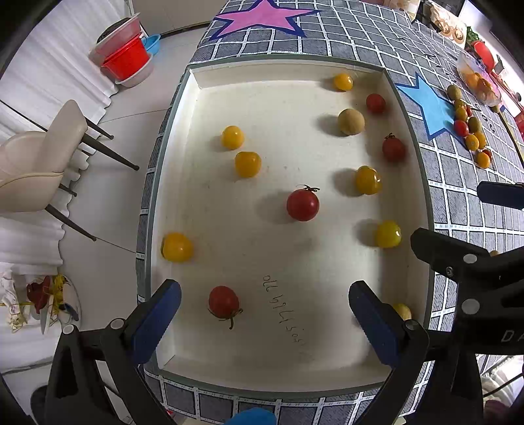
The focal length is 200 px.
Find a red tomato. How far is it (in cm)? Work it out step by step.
Pixel: (303, 205)
Opposite edges: (286, 203), (319, 203)
Apparent size = 319 − 286 = 33 px
Physical size ≈ 2.3 cm
Depth = focal length × physical size / apparent size = 200 × 2.3 / 33 = 13.9 cm
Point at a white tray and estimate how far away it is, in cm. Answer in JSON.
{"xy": [284, 102], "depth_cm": 17.4}
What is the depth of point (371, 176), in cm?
13.4
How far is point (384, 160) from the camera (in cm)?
15.4
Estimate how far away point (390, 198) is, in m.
0.148
